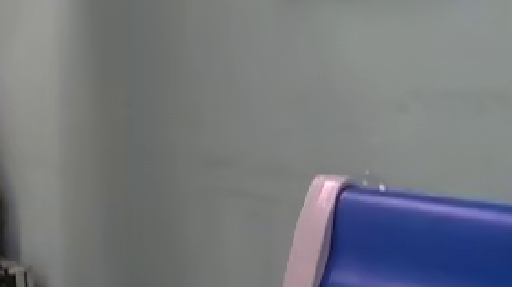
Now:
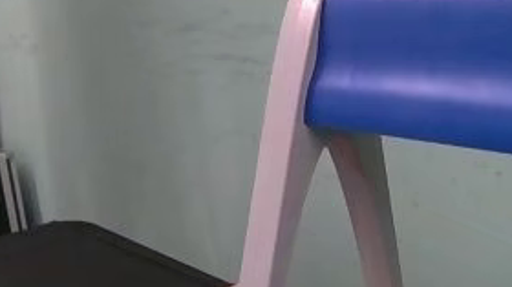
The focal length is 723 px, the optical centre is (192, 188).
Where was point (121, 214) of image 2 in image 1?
out of view
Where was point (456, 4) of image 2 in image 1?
[453, 226]
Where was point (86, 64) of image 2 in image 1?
[109, 189]
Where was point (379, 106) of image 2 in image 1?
out of view
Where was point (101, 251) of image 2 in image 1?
out of view
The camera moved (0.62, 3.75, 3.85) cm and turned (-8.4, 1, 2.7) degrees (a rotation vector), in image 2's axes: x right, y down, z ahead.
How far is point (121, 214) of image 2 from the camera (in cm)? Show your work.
Match in image 1: out of view, so can't triangulate
Depth ≈ 141.5 cm
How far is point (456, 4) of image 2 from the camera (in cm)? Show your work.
Match in image 1: (453, 226)
Lens distortion: small
With the camera's turn undone = (453, 226) rotated by (8.4, -1, -2.7) degrees = (439, 108)
Disparity in y = 108 - 4 = 104 px
Pixels from centre = 108 - 188 = -80 px
Depth = (focal length * move down - pixels from centre * move ahead) / disparity = (723 * 3.75 - (-80) * 3.85) / 104 = (2711.25 - (-308)) / 104 = 3019.25 / 104 = 29.0 cm
